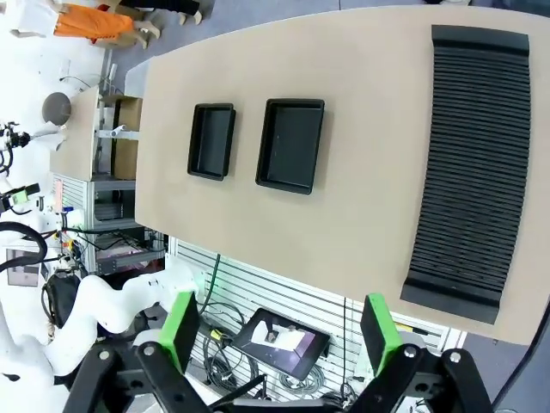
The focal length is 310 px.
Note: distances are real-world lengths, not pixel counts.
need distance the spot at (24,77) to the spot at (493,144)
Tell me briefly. I get 144.6 in.
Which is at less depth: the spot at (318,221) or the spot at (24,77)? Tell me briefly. That would be the spot at (318,221).
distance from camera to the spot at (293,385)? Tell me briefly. I'd say 33.1 in.
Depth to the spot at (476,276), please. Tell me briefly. I'd estimate 16.9 in.
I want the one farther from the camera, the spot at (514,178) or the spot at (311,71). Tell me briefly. It's the spot at (311,71).
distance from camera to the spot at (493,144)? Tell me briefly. That's 15.7 in.
